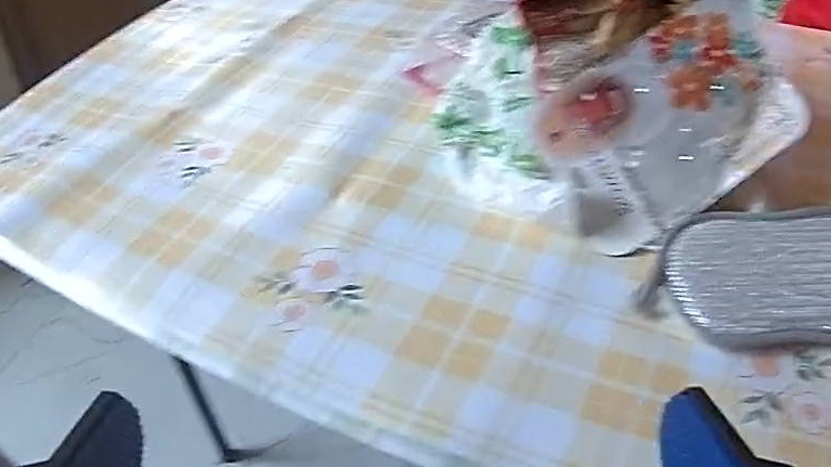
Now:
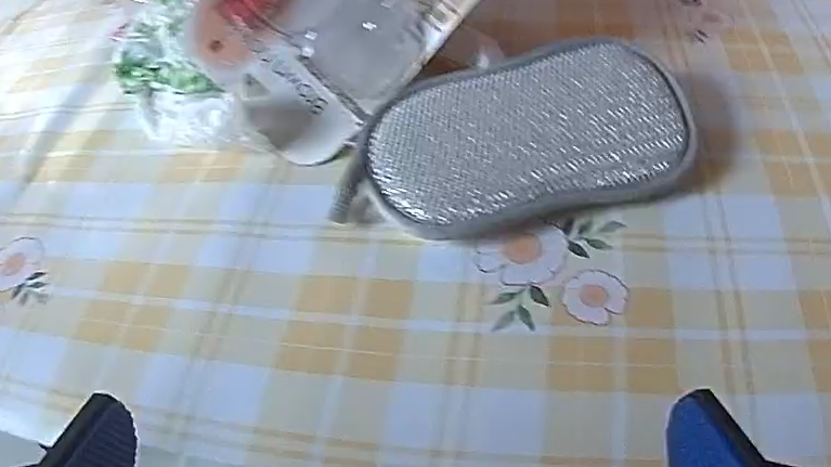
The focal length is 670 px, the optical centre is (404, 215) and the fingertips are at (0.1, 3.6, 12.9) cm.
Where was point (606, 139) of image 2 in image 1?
out of view
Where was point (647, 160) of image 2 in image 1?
out of view
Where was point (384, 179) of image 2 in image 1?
[678, 288]
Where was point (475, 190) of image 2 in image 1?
[744, 313]
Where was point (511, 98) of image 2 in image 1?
[777, 244]
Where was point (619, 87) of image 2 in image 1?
out of view
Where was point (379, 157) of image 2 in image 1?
[677, 269]
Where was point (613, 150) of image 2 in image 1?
out of view
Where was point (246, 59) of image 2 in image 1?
[579, 155]
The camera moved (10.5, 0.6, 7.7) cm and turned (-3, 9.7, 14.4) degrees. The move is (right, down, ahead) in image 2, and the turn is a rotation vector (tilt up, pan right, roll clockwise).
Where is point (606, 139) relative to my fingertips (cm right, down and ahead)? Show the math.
Match in image 1: out of view, so can't triangulate
Estimated depth ≈ 29.2 cm
Right of the camera ≈ 9.1 cm
Down from the camera ≈ -3.4 cm
From the fingertips = (right, down, depth) − fingertips = (9.1, -3.4, 29.2) − (0.1, 3.6, 12.9) = (9.0, -7.0, 16.3) cm
If I closed now, would that point be between the fingertips? no
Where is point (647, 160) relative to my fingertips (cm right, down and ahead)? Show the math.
Match in image 1: out of view, so can't triangulate
Estimated depth ≈ 28.7 cm
Right of the camera ≈ 10.9 cm
Down from the camera ≈ -2.5 cm
From the fingertips = (right, down, depth) − fingertips = (10.9, -2.5, 28.7) − (0.1, 3.6, 12.9) = (10.8, -6.1, 15.8) cm
If I closed now, would that point be between the fingertips? no
